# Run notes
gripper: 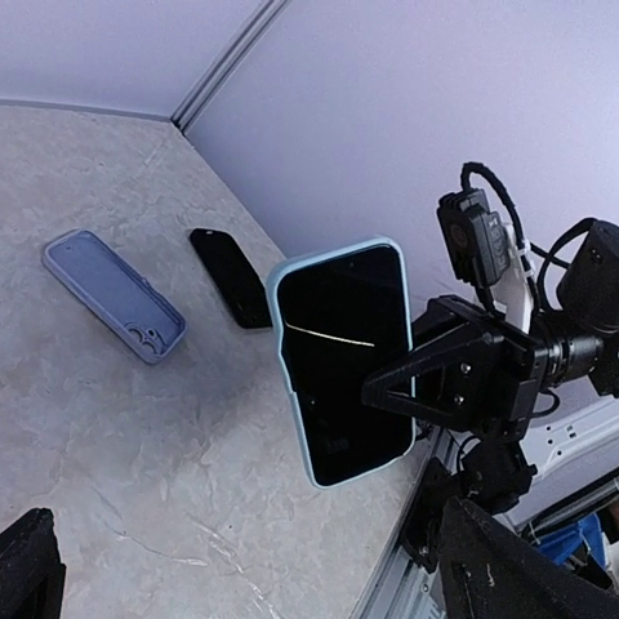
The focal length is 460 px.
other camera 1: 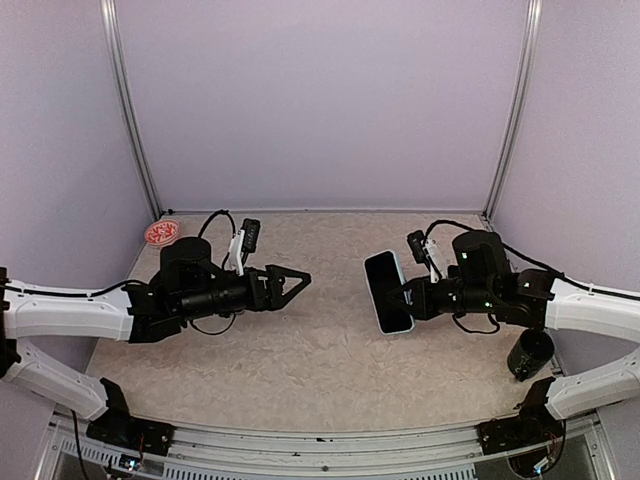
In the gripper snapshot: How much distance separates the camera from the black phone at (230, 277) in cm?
Close to 55.9 centimetres.

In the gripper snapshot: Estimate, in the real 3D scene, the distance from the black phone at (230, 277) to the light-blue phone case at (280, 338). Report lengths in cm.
roughly 33.8 centimetres

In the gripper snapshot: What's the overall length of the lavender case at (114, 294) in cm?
That's around 15.5 centimetres.

